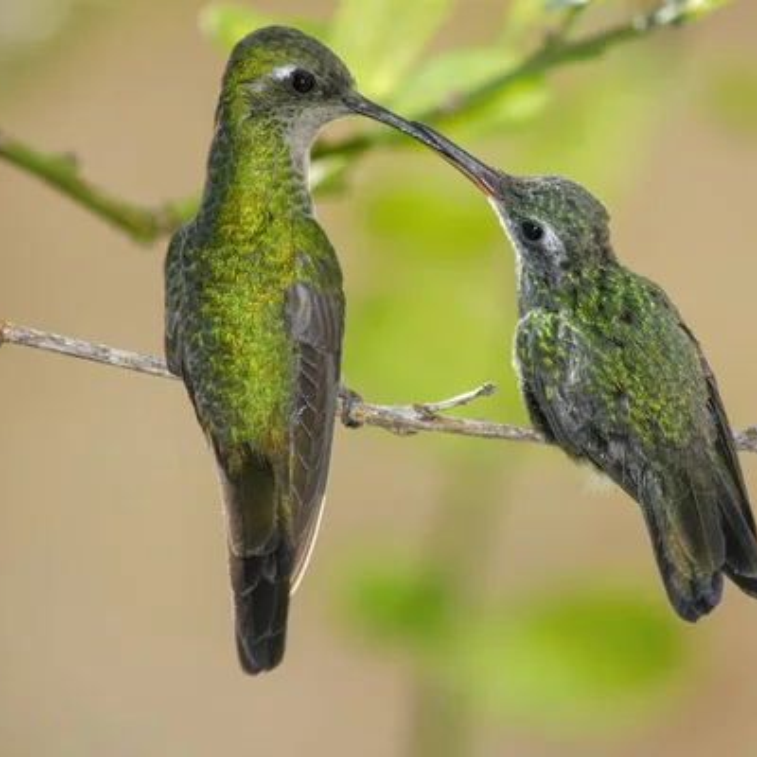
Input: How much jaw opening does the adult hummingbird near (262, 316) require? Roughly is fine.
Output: 24 millimetres
